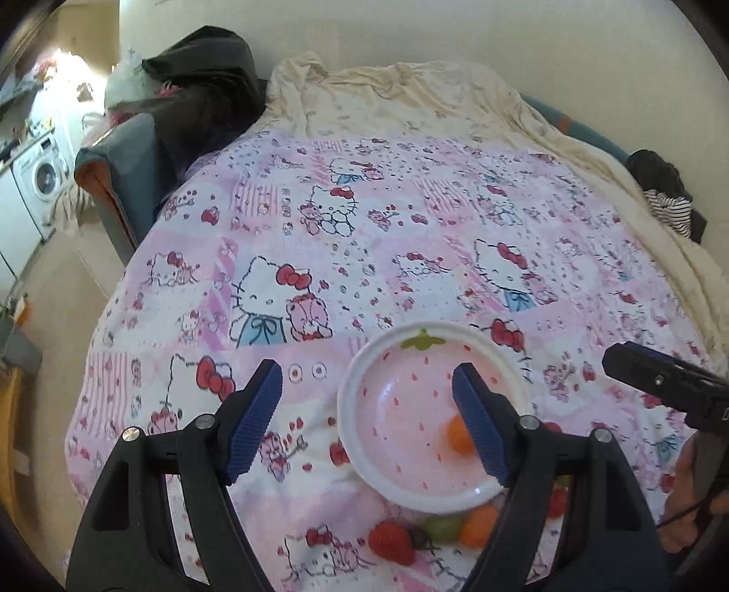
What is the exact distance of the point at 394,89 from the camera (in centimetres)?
103.5

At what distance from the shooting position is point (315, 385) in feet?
0.830

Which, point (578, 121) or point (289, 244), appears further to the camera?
point (578, 121)

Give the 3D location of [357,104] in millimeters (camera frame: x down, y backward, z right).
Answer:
(-744, -936, -35)

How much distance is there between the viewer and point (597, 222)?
0.539 meters

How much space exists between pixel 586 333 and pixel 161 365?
1.722 feet

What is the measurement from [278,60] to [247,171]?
0.998 m

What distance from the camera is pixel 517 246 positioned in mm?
415

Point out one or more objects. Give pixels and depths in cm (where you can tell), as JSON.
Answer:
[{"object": "washing machine", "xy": [43, 175]}, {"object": "mandarin", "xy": [455, 437], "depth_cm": 22.2}, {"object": "plate", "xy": [348, 401], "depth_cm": 23.9}]

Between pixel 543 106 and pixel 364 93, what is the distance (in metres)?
0.847

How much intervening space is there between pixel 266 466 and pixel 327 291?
7.97 inches

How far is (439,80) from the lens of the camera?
1039mm

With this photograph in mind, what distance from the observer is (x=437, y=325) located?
0.989ft

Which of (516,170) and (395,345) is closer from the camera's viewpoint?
(395,345)

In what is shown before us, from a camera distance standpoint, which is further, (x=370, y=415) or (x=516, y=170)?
(x=516, y=170)

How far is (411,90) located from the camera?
102.2 cm

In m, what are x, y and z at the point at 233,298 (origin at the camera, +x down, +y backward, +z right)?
(0.007, -0.295, -0.152)

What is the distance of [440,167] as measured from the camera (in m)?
0.570
